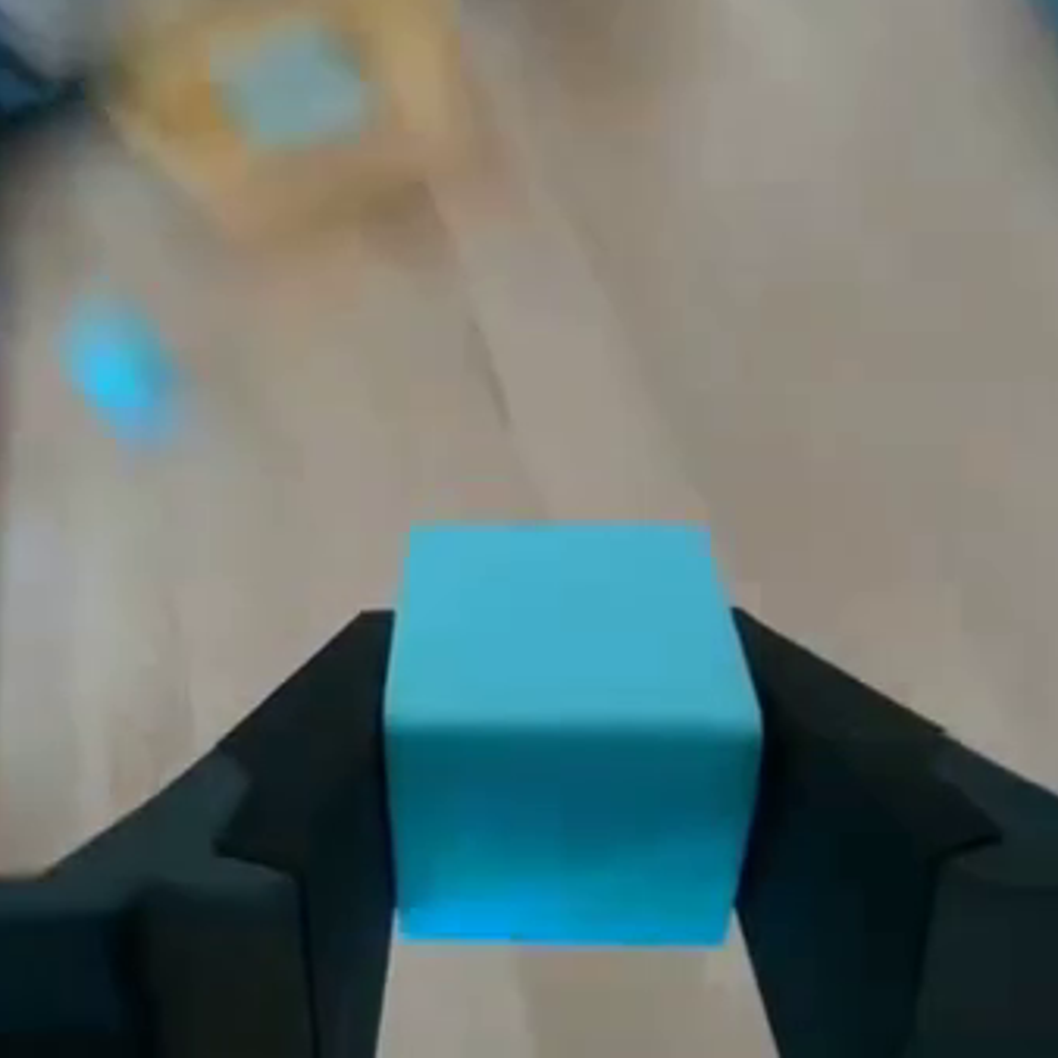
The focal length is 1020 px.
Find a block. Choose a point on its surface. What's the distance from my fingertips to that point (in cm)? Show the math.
Where the fingertips would meet: pixel (556, 660), depth ≈ 10.9 cm
Block: pixel (568, 687), depth ≈ 8.5 cm
Ahead = object depth - fingertip depth = 8.5 - 10.9 = -2.4 cm
Right of the fingertips ≈ -0.1 cm
Down from the fingertips ≈ -0.2 cm
Total distance = √(ahead² + right² + down²) = √((-2.4)² + (-0.1)² + (-0.2)²) = 2.4 cm
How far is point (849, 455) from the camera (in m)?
0.305
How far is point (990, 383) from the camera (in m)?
0.300
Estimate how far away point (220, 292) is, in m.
0.451
